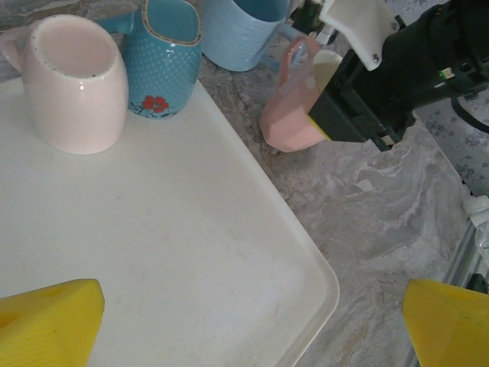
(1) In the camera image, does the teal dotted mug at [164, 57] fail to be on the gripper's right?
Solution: Yes
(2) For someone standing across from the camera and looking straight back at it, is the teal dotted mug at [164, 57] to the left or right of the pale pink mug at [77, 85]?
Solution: Left
